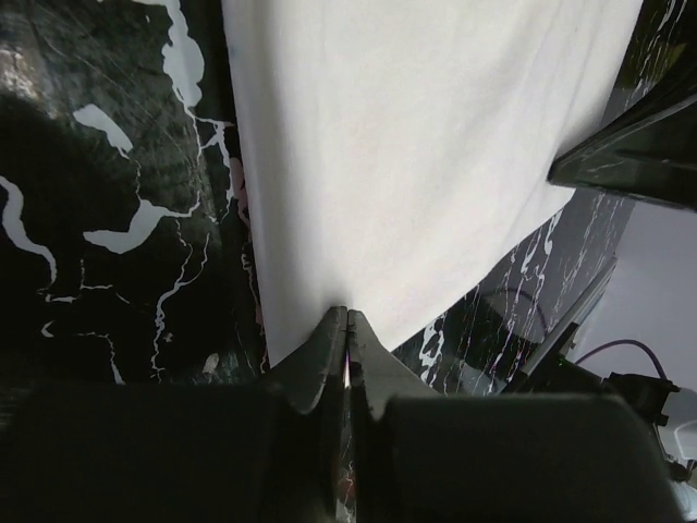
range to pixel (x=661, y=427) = 45.0 centimetres
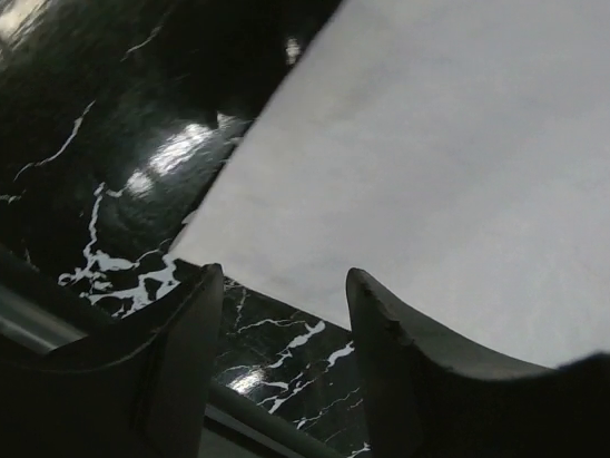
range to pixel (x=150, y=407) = 7.2 centimetres
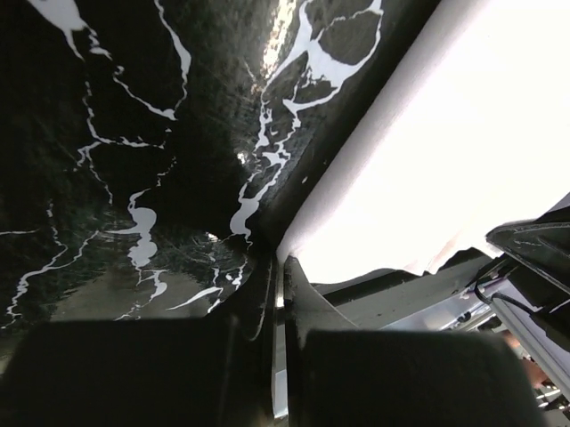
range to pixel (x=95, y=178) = 8.0 centimetres
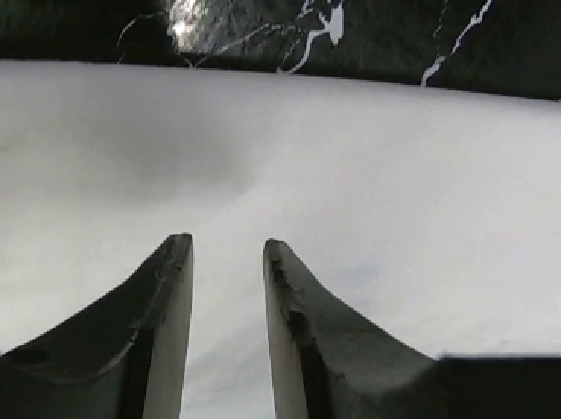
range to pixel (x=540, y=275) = 24.3 centimetres
